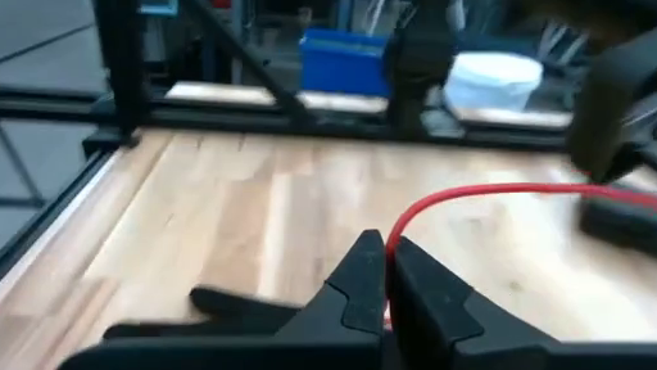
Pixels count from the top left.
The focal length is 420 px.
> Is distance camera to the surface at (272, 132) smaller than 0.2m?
No
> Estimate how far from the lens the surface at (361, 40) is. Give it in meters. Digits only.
1.959
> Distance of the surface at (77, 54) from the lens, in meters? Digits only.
2.962
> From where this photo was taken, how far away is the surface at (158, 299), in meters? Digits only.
0.306
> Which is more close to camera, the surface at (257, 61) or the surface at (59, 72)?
surface at (257, 61)
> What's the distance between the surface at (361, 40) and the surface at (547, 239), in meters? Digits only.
1.721
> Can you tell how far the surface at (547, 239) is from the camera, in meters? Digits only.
0.408
